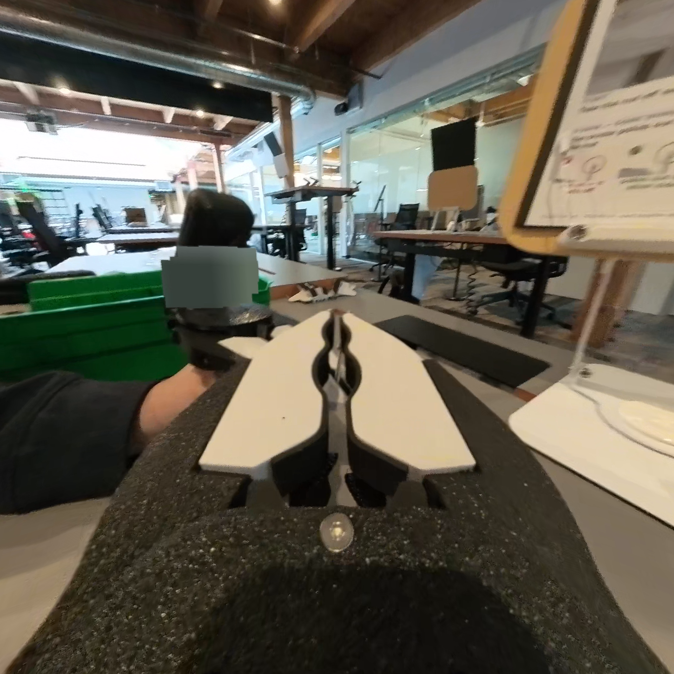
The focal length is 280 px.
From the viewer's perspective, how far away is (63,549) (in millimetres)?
169

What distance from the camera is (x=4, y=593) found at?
15.0 cm

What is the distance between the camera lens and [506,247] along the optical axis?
1490 millimetres

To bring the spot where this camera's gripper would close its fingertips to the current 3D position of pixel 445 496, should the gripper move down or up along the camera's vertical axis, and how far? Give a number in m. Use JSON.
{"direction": "down", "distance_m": 0.042}

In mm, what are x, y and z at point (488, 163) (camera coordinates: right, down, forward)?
(1947, -2235, 3634)

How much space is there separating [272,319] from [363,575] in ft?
0.676

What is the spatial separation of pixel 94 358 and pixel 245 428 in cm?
32.1

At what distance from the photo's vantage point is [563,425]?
0.846 feet

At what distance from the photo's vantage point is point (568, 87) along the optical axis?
0.250 metres

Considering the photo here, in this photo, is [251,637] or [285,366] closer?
[251,637]

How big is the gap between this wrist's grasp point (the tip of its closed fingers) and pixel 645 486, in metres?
0.251

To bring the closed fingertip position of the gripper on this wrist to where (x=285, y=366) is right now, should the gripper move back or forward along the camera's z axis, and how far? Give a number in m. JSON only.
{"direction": "back", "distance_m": 0.051}

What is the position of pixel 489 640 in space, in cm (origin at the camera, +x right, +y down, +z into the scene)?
(2.0, 4.0, 3.8)

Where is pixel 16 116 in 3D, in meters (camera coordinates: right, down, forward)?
(-5.360, -3.692, 4.732)

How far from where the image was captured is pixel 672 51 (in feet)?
0.678

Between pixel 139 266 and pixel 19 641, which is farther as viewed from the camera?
pixel 139 266

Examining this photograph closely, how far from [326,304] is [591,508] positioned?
0.523 m

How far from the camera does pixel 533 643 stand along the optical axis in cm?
3.8

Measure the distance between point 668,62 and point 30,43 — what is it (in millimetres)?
5759

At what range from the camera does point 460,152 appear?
163.7 centimetres

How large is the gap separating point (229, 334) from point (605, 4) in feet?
1.323

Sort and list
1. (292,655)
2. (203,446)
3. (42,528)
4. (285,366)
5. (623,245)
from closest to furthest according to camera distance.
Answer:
(292,655)
(203,446)
(285,366)
(42,528)
(623,245)

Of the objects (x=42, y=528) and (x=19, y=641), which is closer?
(x=19, y=641)

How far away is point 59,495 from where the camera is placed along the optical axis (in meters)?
0.195

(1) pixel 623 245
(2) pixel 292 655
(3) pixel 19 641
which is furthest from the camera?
(1) pixel 623 245

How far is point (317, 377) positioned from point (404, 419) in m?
0.032

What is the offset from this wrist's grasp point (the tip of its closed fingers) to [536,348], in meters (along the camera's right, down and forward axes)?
(0.295, 0.027, 0.274)
